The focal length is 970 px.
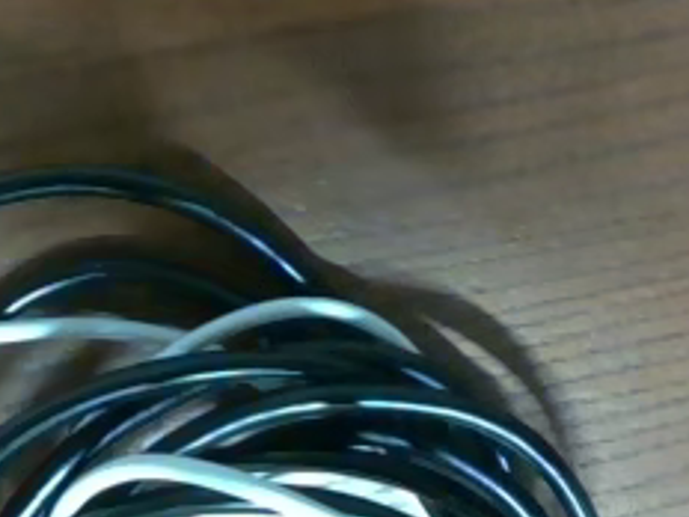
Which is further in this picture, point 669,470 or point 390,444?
point 669,470

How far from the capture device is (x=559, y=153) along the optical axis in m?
0.152

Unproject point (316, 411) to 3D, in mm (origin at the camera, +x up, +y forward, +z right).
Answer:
(-22, 137, -4)

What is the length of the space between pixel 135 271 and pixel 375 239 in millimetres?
36

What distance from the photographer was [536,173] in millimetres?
152

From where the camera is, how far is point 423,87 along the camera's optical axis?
148 mm

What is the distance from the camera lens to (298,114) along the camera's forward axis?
0.482ft

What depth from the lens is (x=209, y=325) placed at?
14.2 cm

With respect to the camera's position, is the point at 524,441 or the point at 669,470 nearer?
the point at 524,441

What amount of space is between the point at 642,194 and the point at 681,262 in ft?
0.045

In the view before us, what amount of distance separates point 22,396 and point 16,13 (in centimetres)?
5.5

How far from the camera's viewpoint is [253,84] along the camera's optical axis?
0.146 meters

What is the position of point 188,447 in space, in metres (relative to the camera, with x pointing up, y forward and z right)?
(-0.027, 0.137, -0.022)

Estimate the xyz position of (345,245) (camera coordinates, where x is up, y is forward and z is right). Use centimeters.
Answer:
(0.2, 15.1, 0.1)

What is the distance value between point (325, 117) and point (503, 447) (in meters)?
0.056

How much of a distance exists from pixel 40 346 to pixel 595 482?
0.093m

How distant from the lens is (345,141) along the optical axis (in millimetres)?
148

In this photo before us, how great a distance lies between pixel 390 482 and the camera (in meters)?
0.140

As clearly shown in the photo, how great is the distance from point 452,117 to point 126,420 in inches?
2.59

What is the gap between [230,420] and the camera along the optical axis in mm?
137
